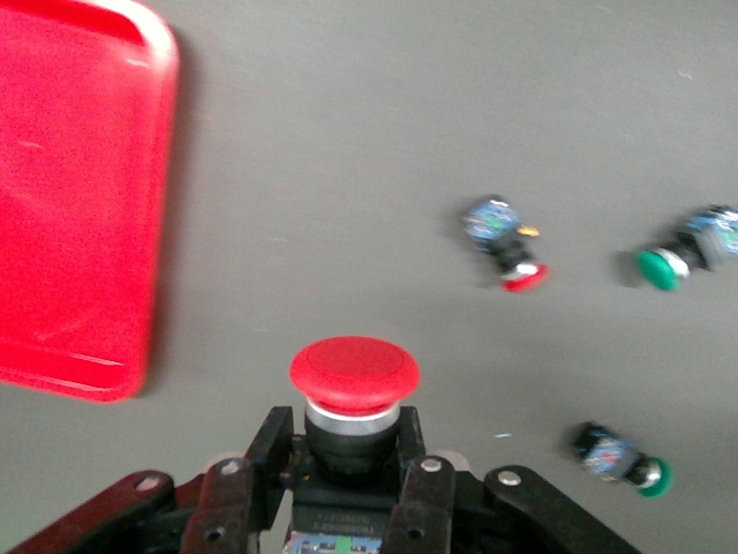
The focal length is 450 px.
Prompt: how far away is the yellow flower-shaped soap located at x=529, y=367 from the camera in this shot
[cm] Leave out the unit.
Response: No yellow flower-shaped soap visible.

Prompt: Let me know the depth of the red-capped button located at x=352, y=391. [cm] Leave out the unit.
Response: 12.7

